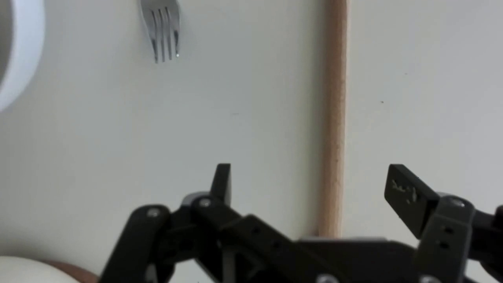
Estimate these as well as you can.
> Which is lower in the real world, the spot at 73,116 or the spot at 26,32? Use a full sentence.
Of the spot at 73,116 and the spot at 26,32, the spot at 73,116 is lower.
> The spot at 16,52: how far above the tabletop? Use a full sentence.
Measured up from the tabletop, the spot at 16,52 is at 5.4 centimeters.
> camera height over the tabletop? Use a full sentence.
The camera is 21.3 centimeters above the tabletop.
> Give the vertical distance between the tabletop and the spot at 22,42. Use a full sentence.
Measured up from the tabletop, the spot at 22,42 is at 5.1 centimeters.
